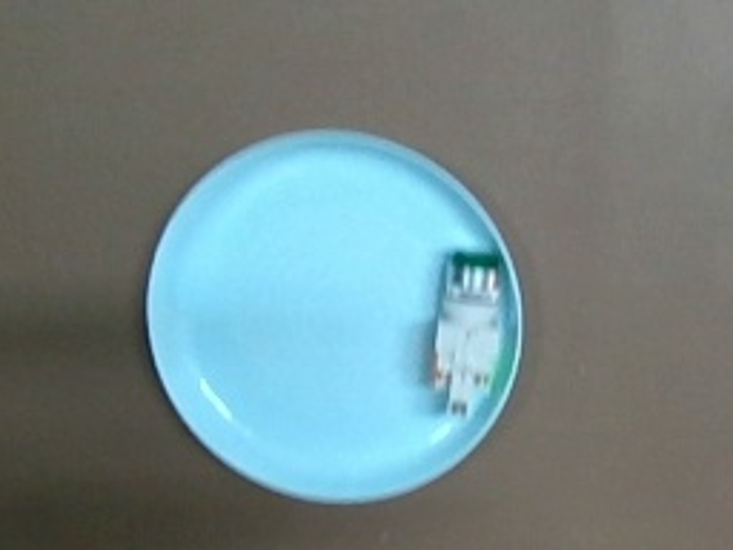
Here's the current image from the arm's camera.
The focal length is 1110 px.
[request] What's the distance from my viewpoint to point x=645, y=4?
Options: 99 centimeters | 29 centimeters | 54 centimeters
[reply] 54 centimeters
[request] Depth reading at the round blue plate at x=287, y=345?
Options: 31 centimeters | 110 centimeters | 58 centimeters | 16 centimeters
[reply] 58 centimeters
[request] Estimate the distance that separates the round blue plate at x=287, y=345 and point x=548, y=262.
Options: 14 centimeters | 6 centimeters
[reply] 14 centimeters
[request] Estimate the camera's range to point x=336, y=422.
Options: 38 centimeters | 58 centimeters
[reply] 58 centimeters
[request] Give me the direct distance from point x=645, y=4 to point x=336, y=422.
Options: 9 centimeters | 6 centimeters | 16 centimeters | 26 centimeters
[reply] 26 centimeters
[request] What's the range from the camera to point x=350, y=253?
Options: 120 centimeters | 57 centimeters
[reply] 57 centimeters
